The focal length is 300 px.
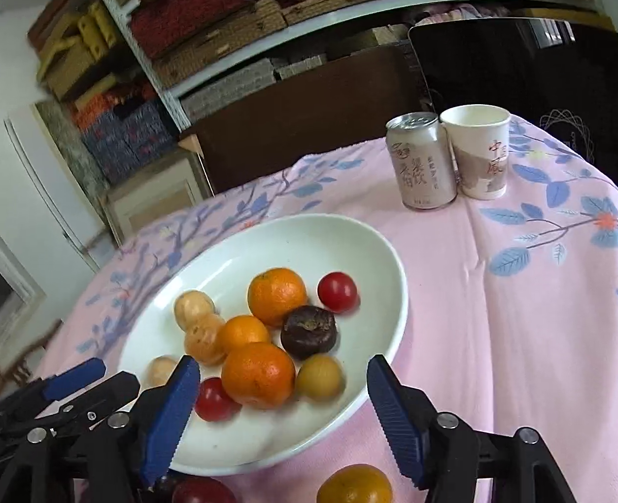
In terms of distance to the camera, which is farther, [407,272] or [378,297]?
[407,272]

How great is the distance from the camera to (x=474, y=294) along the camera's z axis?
0.643 feet

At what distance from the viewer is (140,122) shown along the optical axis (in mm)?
1153

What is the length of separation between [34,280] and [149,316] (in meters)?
1.208

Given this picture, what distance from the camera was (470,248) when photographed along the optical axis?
0.232 m

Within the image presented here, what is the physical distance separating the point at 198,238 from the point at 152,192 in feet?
3.032

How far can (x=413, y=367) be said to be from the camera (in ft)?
0.574

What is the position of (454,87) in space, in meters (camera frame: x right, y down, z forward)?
(0.461, -0.519, 0.773)

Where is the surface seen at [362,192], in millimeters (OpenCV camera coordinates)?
(68, -74, 375)

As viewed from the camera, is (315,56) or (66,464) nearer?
(66,464)

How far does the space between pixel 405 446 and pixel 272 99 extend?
1097mm

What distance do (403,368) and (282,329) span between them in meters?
0.087

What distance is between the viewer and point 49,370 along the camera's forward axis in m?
0.318

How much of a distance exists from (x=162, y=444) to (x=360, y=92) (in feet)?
3.479

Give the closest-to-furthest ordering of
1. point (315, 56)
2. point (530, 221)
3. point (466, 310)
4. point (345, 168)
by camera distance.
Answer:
1. point (466, 310)
2. point (530, 221)
3. point (345, 168)
4. point (315, 56)

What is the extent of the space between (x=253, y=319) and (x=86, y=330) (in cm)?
36.7

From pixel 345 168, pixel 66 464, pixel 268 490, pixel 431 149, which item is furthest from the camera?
pixel 345 168

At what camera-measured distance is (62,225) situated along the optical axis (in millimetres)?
1088

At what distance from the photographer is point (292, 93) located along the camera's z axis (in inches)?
37.70

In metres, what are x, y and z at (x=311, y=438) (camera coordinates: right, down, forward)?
(0.003, 0.089, 0.126)

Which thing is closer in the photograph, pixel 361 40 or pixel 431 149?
pixel 431 149

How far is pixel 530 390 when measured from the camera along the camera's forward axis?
4.91 inches

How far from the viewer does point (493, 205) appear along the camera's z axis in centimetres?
25.8
